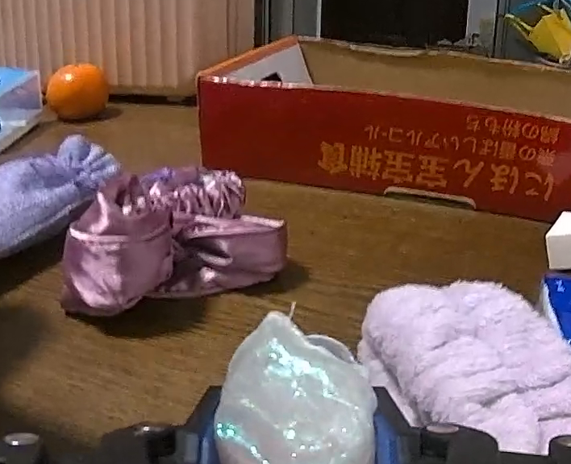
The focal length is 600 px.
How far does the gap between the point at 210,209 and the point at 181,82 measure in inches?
13.26

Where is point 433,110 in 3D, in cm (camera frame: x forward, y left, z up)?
(36.0, -9.1, 7.6)

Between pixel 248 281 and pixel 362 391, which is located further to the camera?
pixel 248 281

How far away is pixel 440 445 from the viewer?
9.8 cm

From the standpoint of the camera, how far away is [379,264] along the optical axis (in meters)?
0.32

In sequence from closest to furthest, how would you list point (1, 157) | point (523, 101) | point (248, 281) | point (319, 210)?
point (248, 281), point (319, 210), point (1, 157), point (523, 101)

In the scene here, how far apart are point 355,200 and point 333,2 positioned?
4.73 m

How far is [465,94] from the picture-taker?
1.853 ft

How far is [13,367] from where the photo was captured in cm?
23.3

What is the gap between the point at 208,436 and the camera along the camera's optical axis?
0.11 m

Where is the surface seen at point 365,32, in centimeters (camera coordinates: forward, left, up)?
(477.1, -65.7, 165.9)

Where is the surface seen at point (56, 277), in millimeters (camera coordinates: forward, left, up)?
(300, 121, -23)

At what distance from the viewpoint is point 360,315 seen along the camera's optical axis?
27.5cm

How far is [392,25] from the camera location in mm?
4676

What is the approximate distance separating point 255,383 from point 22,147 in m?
0.45

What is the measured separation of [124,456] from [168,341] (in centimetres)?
17.1

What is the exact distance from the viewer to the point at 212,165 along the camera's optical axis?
0.43 metres

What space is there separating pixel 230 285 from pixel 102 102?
1.200ft

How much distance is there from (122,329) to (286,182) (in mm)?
188

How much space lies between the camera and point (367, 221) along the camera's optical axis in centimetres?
36.6

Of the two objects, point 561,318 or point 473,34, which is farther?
point 473,34

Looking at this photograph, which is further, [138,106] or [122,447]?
[138,106]

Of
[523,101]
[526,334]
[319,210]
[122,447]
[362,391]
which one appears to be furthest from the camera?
[523,101]
